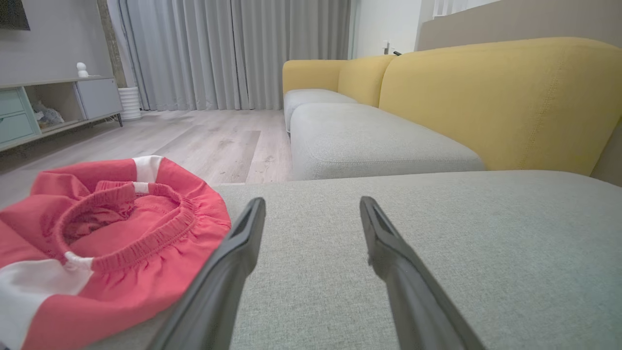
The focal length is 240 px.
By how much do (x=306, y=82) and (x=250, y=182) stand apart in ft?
6.322

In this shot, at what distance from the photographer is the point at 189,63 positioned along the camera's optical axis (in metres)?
3.166

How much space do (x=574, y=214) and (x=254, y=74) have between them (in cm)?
360.6

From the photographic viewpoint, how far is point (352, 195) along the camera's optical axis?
37.5 cm

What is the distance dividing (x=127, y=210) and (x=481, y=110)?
0.968 metres

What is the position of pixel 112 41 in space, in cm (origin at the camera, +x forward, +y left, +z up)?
(242.0, 212.0, 154.6)

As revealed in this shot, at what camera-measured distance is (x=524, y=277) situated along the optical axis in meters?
0.224

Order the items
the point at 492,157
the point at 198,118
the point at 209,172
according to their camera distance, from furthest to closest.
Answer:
the point at 198,118 → the point at 209,172 → the point at 492,157

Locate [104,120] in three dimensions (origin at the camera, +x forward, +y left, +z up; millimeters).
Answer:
(2605, 2343, 739)

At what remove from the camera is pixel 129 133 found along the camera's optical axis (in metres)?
2.201

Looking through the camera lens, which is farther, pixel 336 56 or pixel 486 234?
pixel 336 56

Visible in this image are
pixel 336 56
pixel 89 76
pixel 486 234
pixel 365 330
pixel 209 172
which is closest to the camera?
pixel 365 330

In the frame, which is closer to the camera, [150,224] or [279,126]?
[150,224]

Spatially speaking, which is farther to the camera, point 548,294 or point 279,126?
point 279,126

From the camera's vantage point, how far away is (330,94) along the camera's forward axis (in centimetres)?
213.9

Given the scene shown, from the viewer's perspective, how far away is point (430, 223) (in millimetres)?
300

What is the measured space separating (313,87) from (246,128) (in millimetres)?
966

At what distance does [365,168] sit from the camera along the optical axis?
0.664 meters

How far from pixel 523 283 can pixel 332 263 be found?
183mm

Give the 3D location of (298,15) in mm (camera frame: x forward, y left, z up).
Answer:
(3095, 173, 2258)

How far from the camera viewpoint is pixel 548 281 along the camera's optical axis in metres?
0.219

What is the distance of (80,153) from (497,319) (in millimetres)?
2396

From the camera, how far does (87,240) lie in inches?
7.57
